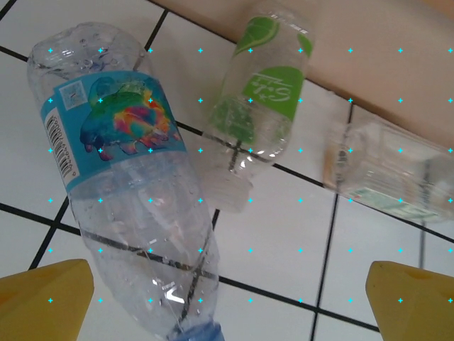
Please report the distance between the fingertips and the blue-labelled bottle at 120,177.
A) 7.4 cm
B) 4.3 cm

A) 7.4 cm

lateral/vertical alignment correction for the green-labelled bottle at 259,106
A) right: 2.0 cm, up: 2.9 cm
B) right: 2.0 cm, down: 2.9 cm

A) right: 2.0 cm, up: 2.9 cm

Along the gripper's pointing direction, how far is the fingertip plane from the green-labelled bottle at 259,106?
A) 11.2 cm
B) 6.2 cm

A) 11.2 cm

